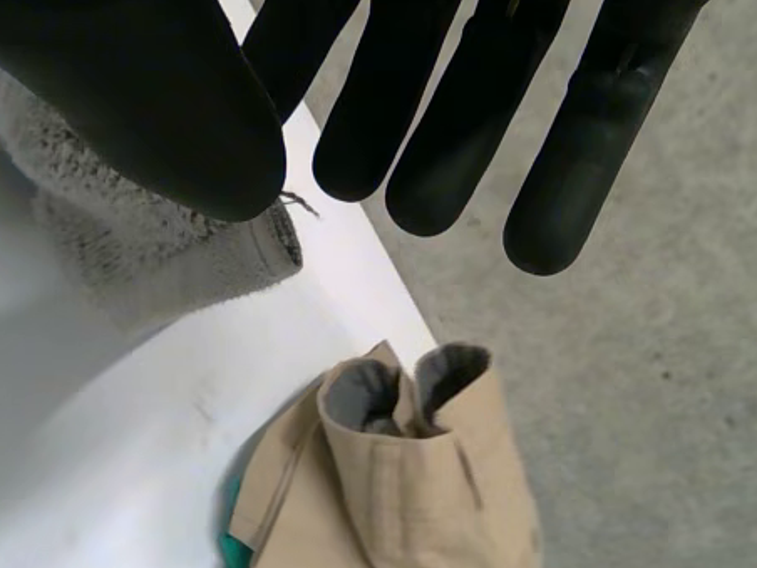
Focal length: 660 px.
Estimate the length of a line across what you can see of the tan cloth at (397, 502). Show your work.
Actual size ≈ 17.2 cm
Opposite edges: (240, 502), (531, 502)
Size in pixels = 531 - 240 = 291 px
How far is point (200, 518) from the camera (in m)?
0.37
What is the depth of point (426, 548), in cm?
30.8
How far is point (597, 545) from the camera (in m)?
0.75
